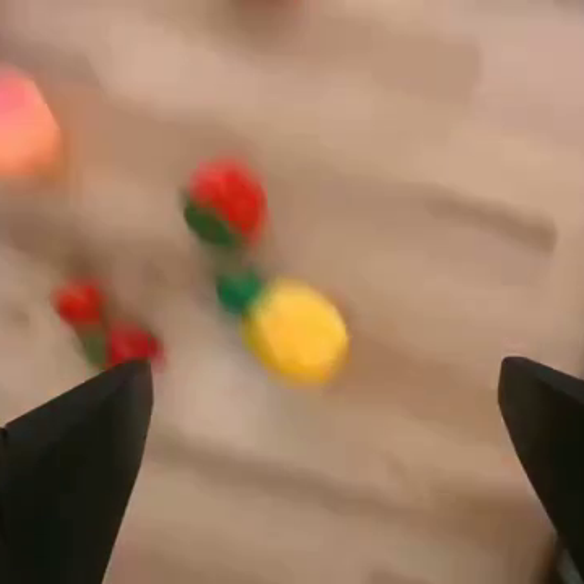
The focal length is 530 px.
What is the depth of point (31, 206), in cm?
30.5
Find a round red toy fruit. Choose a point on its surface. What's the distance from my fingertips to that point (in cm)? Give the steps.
Where the fingertips would meet: pixel (342, 381), depth ≈ 10.9 cm
Round red toy fruit: pixel (78, 297), depth ≈ 28.7 cm
Forward = object depth - fingertip depth = 28.7 - 10.9 = 17.8 cm
Right of the fingertips ≈ -12.6 cm
Down from the fingertips ≈ -1.5 cm
Straight-line distance = √(forward² + right² + down²) = √(17.8² + (-12.6)² + (-1.5)²) = 21.9 cm
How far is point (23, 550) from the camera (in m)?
0.062
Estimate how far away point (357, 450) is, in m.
0.303
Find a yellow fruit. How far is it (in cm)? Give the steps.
Location: (296, 331)
Edges: (254, 303), (343, 362)
Apparent size = √((343 - 254)² + (362 - 303)²) = 107 px
Real size ≈ 5.3 cm
Depth = focal length · real size / apparent size = 530 · 5.3 / 107 = 26.3 cm
